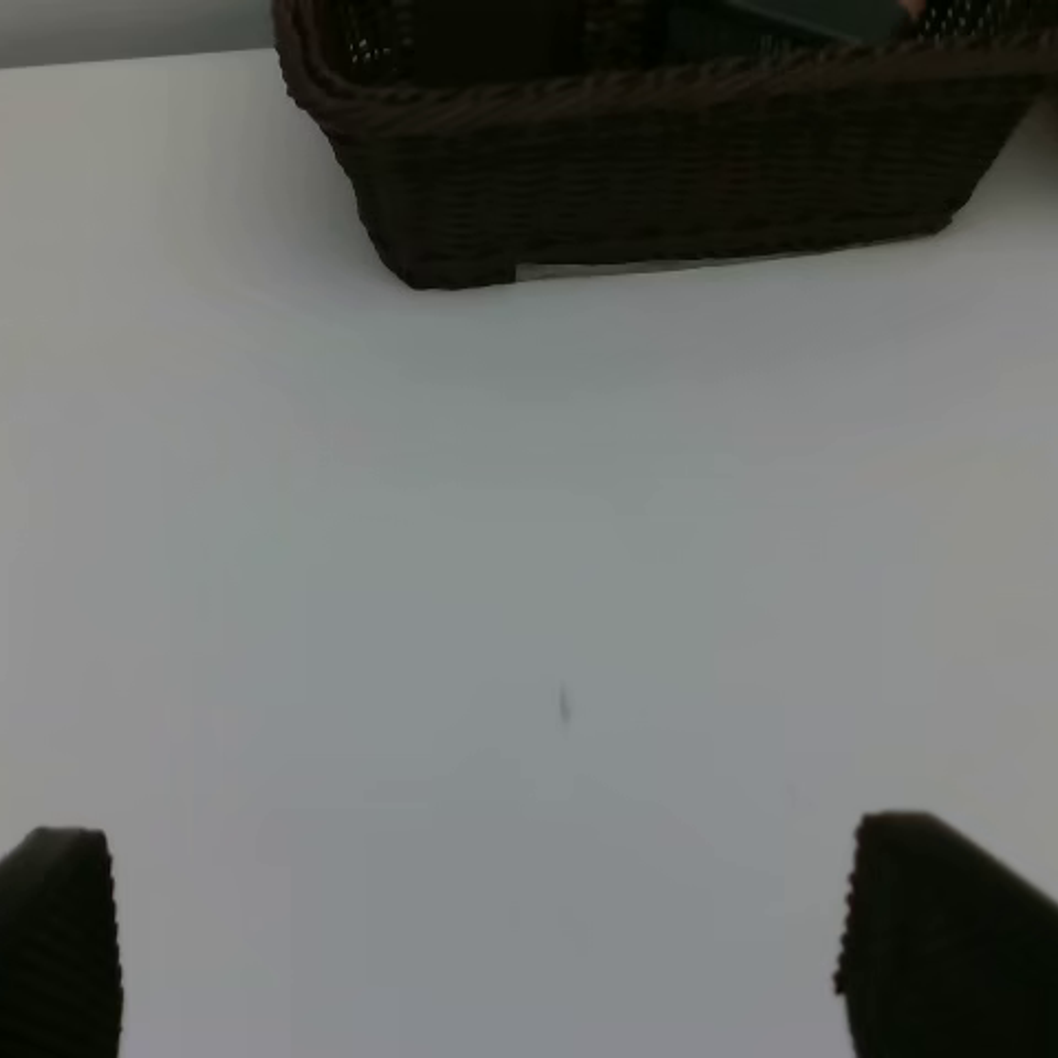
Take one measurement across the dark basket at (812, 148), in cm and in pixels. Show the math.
Physical size ~ 24.5 cm
Edge pixels: (333, 144), (1001, 144)
Size in the image = 1001 - 333 = 668 px
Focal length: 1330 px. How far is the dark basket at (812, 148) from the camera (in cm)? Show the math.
Distance = focal length * physical size / size in the image = 1330 * 24.5 / 668 = 48.8 cm
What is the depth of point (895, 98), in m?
0.465
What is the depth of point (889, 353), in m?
0.499
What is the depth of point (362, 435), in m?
0.477
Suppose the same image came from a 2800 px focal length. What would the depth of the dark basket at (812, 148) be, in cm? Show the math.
Distance = focal length * physical size / size in the image = 2800 * 24.5 / 668 = 102.7 cm
